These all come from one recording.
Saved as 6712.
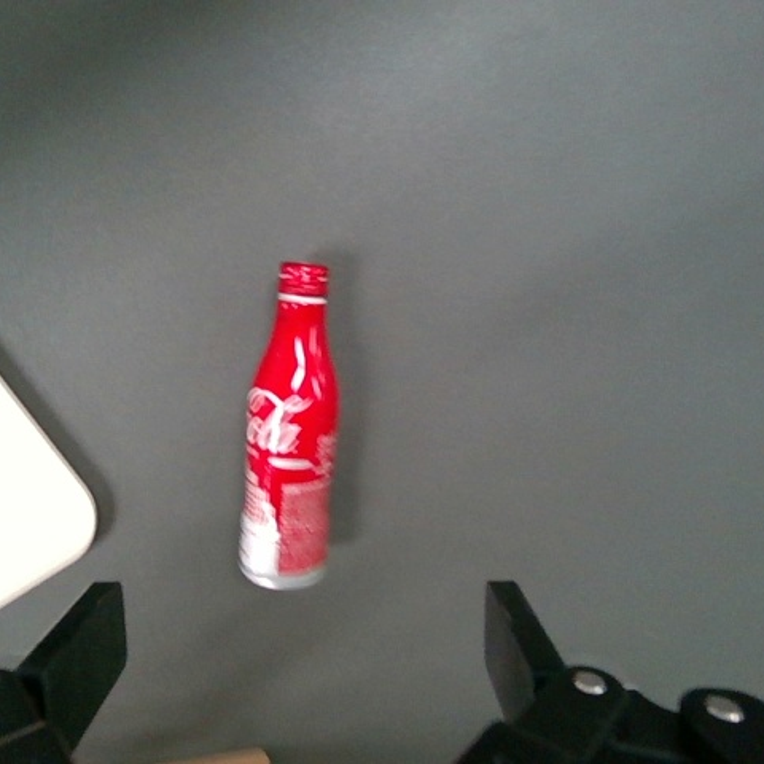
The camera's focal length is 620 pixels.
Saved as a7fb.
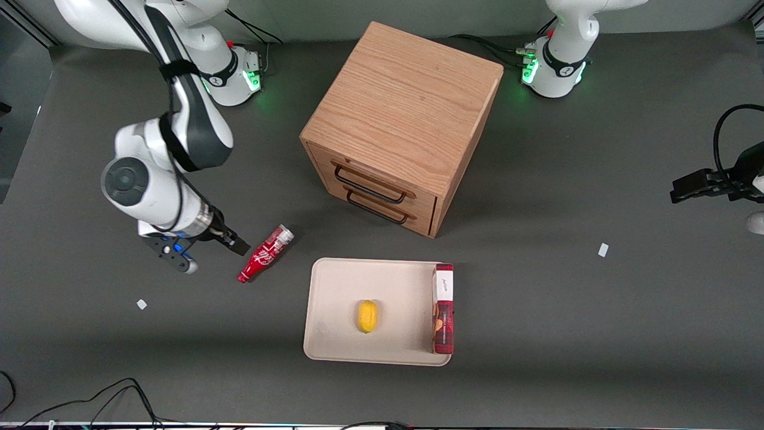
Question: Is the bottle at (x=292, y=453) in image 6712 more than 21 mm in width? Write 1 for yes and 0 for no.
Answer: 1

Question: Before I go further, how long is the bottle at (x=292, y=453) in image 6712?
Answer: ~185 mm

